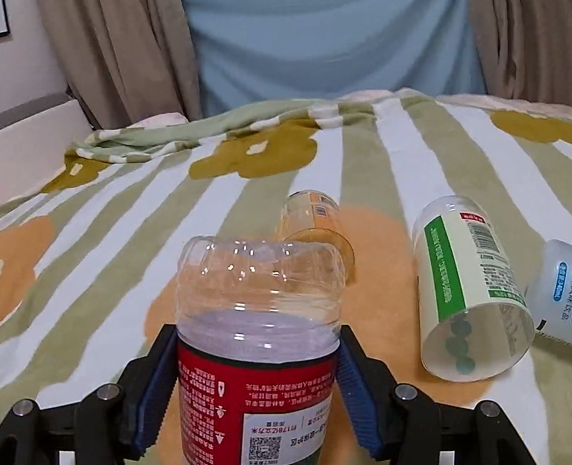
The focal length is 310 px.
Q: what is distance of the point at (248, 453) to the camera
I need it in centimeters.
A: About 8.0 cm.
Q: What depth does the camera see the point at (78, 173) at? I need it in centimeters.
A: It's roughly 72.5 cm from the lens.
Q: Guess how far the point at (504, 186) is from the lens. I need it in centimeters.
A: That's 32.4 cm.
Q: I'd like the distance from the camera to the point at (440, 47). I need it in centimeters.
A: Approximately 88.9 cm.
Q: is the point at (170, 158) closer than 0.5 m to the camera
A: no
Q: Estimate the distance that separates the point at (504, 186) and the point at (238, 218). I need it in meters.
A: About 0.362 m, straight-line.
